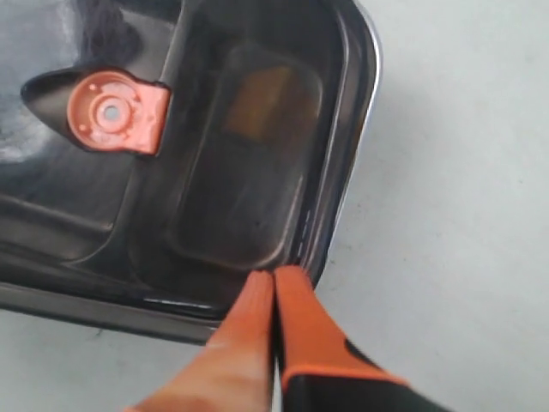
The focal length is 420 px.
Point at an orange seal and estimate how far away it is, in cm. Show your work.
Position in the image: (115, 111)
Endpoints: (68, 102), (163, 123)
Span in the image = √((163 - 68)² + (123 - 102)²) = 97 px
Physical span ≈ 3.7 cm
Depth = focal length · physical span / span in the image = 420 · 3.7 / 97 = 16.0 cm
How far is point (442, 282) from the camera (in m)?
0.234
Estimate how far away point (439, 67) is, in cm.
23.7
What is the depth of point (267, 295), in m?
0.098
